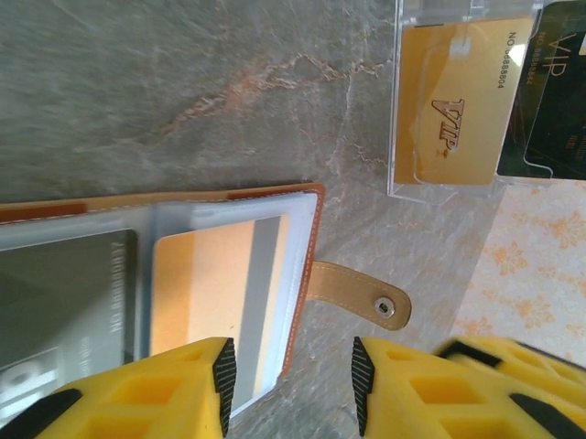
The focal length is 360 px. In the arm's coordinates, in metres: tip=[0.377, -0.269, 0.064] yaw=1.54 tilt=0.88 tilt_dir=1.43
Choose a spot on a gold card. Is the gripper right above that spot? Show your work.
Gold card: at (461, 69)
Where the gripper would land: (203, 292)
Error right in the picture ≈ 0.144 m
Error up in the picture ≈ 0.050 m
Picture right, in the arm's axes = (cos(yaw), sin(yaw)) = (cos(1.54), sin(1.54)) = (0.031, 1.000)
Picture up, in the arm's axes = (-sin(yaw), cos(yaw)) = (-1.000, 0.031)
Move = error right × picture right + error up × picture up = 0.144 × (0.031, 1.000) + 0.050 × (-1.000, 0.031) = (-0.046, 0.146) m
New position = tip + move = (0.377, -0.269) + (-0.046, 0.146) = (0.331, -0.123) m
Length of the move = √((-0.046)² + 0.146²) = 0.153 m
Lined up (within 0.02 m)? 0.153 ≥ 0.02, so no
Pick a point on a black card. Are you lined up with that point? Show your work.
Black card: at (544, 137)
Where the gripper would land: (203, 292)
Error right in the picture ≈ 0.192 m
Error up in the picture ≈ 0.012 m
Picture right, in the arm's axes = (cos(yaw), sin(yaw)) = (cos(1.54), sin(1.54)) = (0.031, 1.000)
Picture up, in the arm's axes = (-sin(yaw), cos(yaw)) = (-1.000, 0.031)
Move = error right × picture right + error up × picture up = 0.192 × (0.031, 1.000) + 0.012 × (-1.000, 0.031) = (-0.006, 0.192) m
New position = tip + move = (0.377, -0.269) + (-0.006, 0.192) = (0.371, -0.077) m
Length of the move = √((-0.006)² + 0.192²) = 0.192 m
Lined up (within 0.02 m)? 0.192 ≥ 0.02, so no
